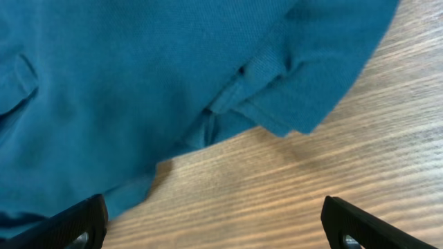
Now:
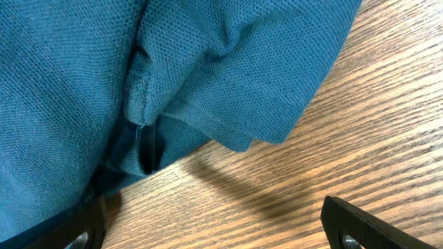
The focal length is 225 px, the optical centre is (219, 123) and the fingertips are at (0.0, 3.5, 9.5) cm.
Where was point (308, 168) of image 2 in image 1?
[318, 154]
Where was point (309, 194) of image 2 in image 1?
[316, 171]
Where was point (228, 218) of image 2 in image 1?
[256, 185]
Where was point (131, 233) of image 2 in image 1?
[175, 192]
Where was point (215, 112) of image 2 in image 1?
[270, 111]
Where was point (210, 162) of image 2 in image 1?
[250, 143]
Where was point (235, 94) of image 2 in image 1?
[286, 101]
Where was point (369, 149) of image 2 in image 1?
[359, 145]
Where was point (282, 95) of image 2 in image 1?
[316, 105]
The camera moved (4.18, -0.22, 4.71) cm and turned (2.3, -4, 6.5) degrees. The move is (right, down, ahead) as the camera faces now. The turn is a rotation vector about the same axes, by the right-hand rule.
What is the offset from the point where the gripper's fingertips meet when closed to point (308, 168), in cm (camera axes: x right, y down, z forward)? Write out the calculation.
Same point in image 1: (318, 154)
Lens distortion: small
With the camera's turn undone = (318, 154) rotated by (-2.3, 4, -6.5) degrees = (342, 152)
Parallax in x = 342 - 308 = 34 px
Pixels from centre = 342 - 219 = 123 px
Depth = (focal length * move right - pixels from centre * move ahead) / parallax = (225 * 4.18 - 123 * 4.71) / 34 = (940.5 - 579.33) / 34 = 361.17 / 34 = 10.6 cm
Right of the camera = (x - centre x) * depth / focal length = (308 - 219) * 10.6 / 225 = 4.2 cm
Down from the camera = (y - centre y) * depth / focal length = (168 - 123) * 10.6 / 225 = 2.1 cm
Offset = (right, down, depth) - fingertips = (4.2, 2.1, 10.6) - (0.0, 3.5, 9.5) = (4.2, -1.4, 1.1) cm
Between the fingers? no
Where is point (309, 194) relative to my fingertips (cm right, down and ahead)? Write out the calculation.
Same point in image 1: (316, 171)
Lens distortion: small
With the camera's turn undone = (316, 171) rotated by (-2.3, 4, -6.5) degrees = (342, 170)
Parallax in x = 342 - 309 = 33 px
Pixels from centre = 342 - 219 = 123 px
Depth = (focal length * move right - pixels from centre * move ahead) / parallax = (225 * 4.18 - 123 * 4.71) / 33 = (940.5 - 579.33) / 33 = 361.17 / 33 = 10.9 cm
Right of the camera = (x - centre x) * depth / focal length = (309 - 219) * 10.9 / 225 = 4.4 cm
Down from the camera = (y - centre y) * depth / focal length = (194 - 123) * 10.9 / 225 = 3.4 cm
Offset = (right, down, depth) - fingertips = (4.4, 3.4, 10.9) - (0.0, 3.5, 9.5) = (4.4, -0.1, 1.4) cm
Between the fingers? maybe
